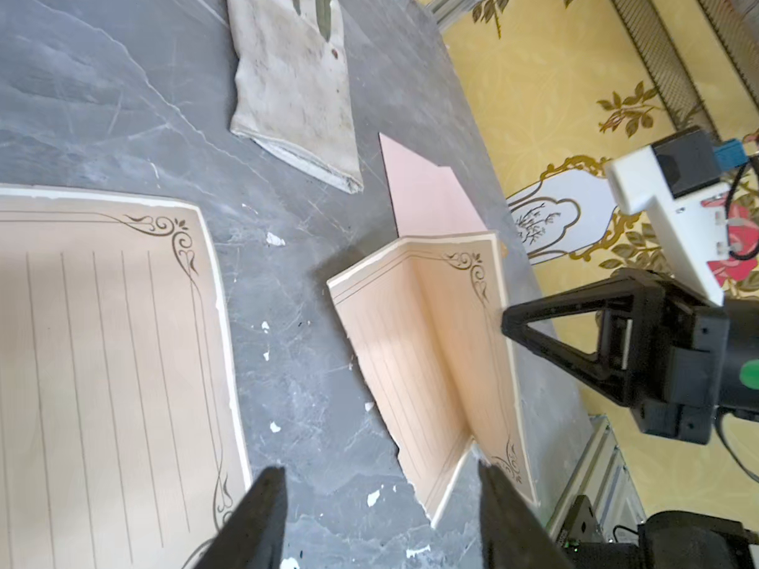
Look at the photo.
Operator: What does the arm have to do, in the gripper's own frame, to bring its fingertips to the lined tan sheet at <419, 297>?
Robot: right 1.3 inches, down 3.3 inches, forward 8.2 inches
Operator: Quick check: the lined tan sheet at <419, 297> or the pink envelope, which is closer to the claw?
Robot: the lined tan sheet
